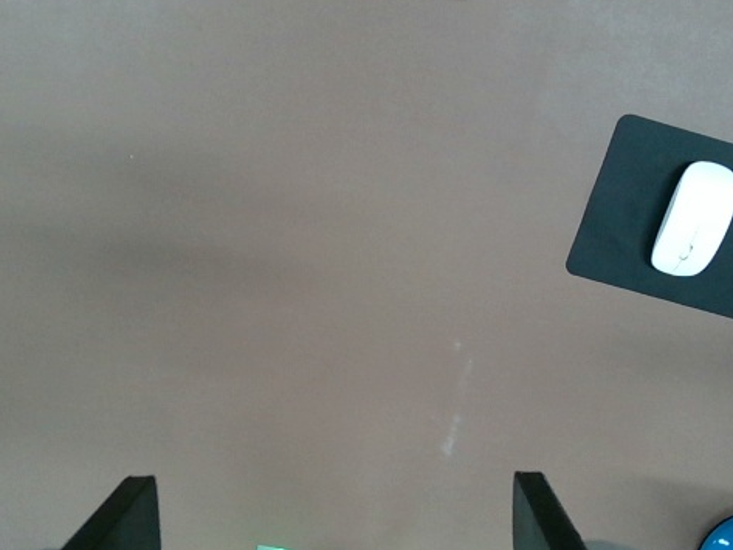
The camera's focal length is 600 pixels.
How far is the spot at (312, 6) from where the picture was taken? Give it in meters. Use a full sentence.

The spot at (312, 6) appears at a camera distance of 0.535 m.

distance from camera to the mouse near (695, 216)? Give it in meters. Use a full sentence.

Relative to the camera, the mouse near (695, 216) sits at a depth of 0.546 m.

What's the distance between the mouse near (695, 216) and the spot at (103, 151)? Give it in meters. Reply in plain English.

Straight-line distance, the mouse near (695, 216) to the spot at (103, 151): 0.566 m.

Which one's nearer, the spot at (636, 493) or the spot at (6, 103)? Use a full sentence.

Out of the spot at (636, 493) and the spot at (6, 103), closest to the camera is the spot at (6, 103).

Find the depth of the spot at (411, 525). Give it in meters. Tell me briefly.

The spot at (411, 525) is at a depth of 0.697 m.

